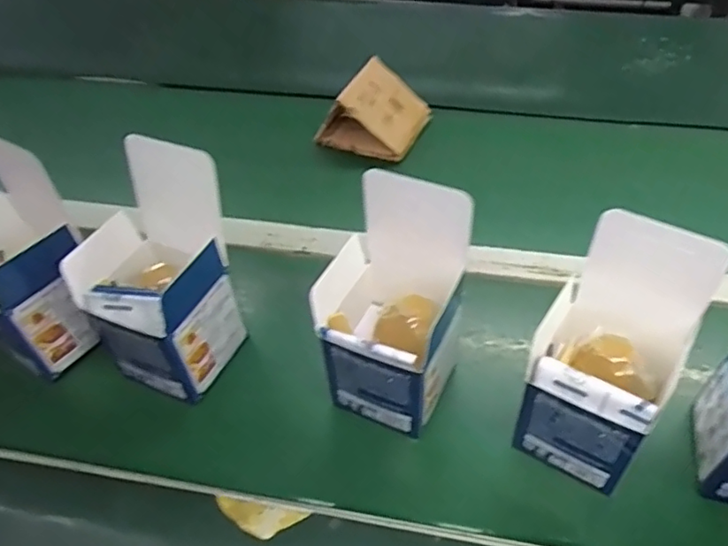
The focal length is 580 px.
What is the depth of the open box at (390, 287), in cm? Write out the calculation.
Endpoints: (422, 180), (359, 415)
Real size ≈ 18.6 cm
Size in the image = √((422 - 359)² + (415 - 180)²) = 243 px
Distance from the camera = focal length · real size / size in the image = 580 · 18.6 / 243 = 44.4 cm
